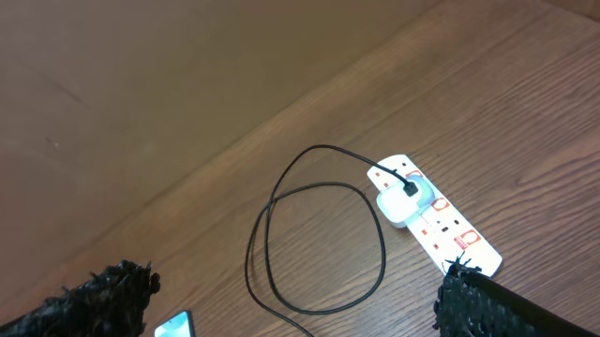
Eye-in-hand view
**Question:** Need depth of pixel <73, 225> from the camera. [cm] Answer in JSON.
**Answer:** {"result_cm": 67.2}

**Question:** Say the depth of pixel <399, 125>. [cm] Answer in JSON.
**Answer:** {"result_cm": 51.4}

**Question:** Camera distance of pixel <83, 21>, in cm? Answer in JSON.
**Answer:** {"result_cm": 42.5}

**Question:** Which one is closer to the lens, pixel <426, 180> or pixel <235, 212>, in this image? Answer in JSON.
**Answer:** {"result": "pixel <426, 180>"}

**Question:** How far back from the lens is pixel <326, 280>, in cm? Answer in JSON.
**Answer:** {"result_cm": 44.3}

